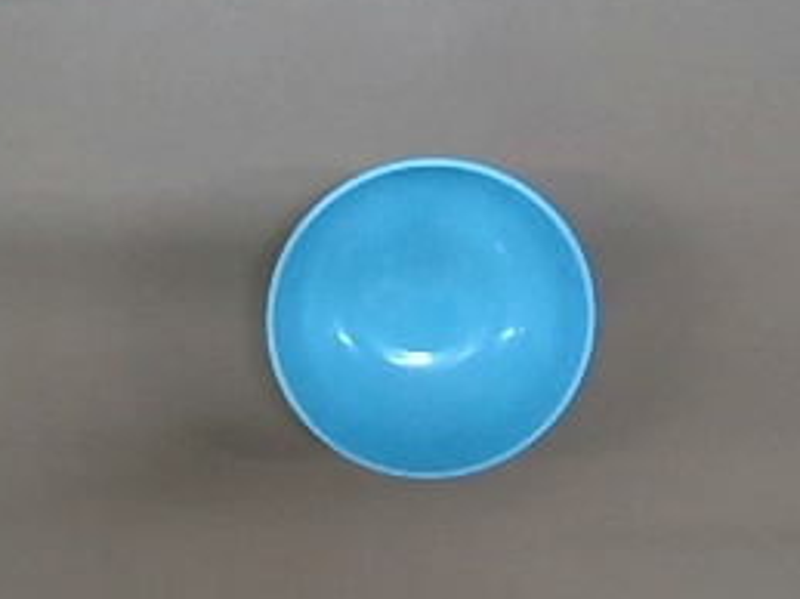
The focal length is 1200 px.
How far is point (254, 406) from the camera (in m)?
0.544
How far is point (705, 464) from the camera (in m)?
0.560
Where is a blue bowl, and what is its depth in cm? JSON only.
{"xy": [430, 291], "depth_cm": 52.4}
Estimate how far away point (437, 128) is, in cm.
51.9
